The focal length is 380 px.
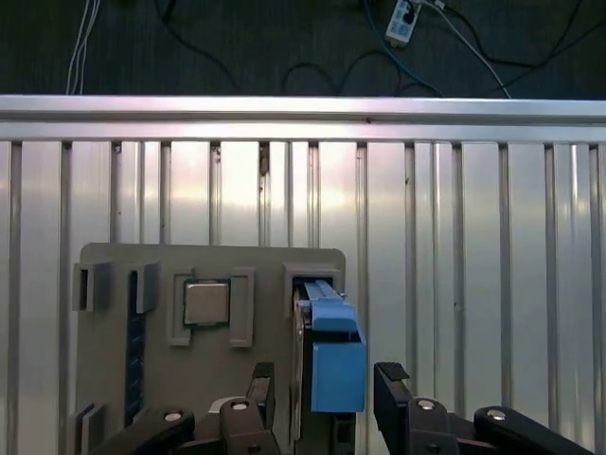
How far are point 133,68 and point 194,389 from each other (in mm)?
1149

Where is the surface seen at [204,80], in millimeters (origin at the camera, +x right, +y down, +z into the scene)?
(-301, -472, 1153)

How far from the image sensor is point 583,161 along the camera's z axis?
315 millimetres

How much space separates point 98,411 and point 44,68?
125.4 centimetres

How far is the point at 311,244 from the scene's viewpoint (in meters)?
0.30

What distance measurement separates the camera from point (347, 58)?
116.9 centimetres

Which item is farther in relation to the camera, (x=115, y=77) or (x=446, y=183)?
(x=115, y=77)

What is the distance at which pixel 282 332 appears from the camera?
0.961 ft

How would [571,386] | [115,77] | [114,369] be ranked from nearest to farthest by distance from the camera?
1. [114,369]
2. [571,386]
3. [115,77]

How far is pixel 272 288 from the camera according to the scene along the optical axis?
29.4 cm

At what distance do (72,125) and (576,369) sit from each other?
46.2 cm

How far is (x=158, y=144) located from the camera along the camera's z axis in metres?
0.30

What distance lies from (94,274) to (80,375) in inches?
3.40

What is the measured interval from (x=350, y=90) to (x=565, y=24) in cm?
73.8

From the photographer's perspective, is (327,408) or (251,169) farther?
(251,169)

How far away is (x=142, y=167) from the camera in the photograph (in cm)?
30.4

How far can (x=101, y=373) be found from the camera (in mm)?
288

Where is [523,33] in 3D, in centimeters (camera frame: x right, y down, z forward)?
(71.4, -64.2, 119.4)

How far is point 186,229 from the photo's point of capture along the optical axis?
302mm

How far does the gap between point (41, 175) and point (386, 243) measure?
0.29 meters

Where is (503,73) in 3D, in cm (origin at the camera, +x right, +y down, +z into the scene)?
(64.5, -51.0, 118.7)

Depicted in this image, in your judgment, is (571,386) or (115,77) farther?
(115,77)

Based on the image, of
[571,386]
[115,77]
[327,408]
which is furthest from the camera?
[115,77]
